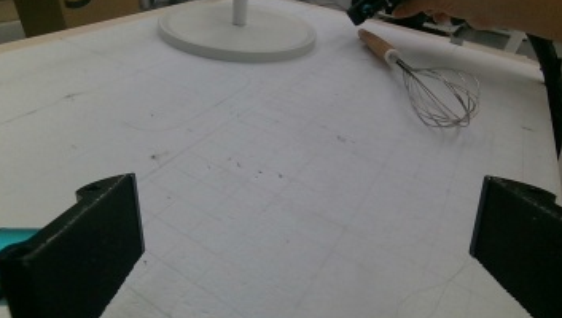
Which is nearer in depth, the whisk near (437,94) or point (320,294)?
Point (320,294) is closer.
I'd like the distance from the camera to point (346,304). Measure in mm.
About 166 millimetres from the camera.
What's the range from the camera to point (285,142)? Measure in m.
Estimated at 0.275 metres.
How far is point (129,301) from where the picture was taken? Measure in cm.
It's about 15.3 centimetres away.
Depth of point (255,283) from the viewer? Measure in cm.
It's 16.9 centimetres away.
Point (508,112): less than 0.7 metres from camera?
yes
